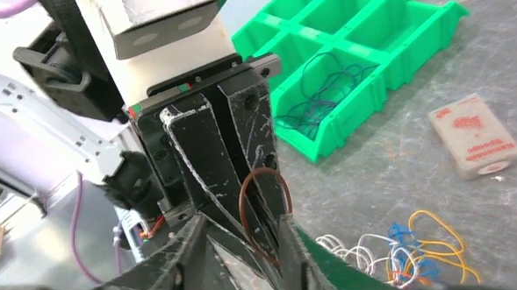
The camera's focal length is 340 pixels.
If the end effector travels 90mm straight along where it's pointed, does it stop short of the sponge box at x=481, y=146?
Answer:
yep
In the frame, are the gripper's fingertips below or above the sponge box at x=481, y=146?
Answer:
The gripper's fingertips appear below the sponge box at x=481, y=146 in the frame.
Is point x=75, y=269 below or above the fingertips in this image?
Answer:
Point x=75, y=269 appears below the fingertips in the image.
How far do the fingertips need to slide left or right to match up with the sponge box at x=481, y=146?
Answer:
About 30.2cm to the right, I think.
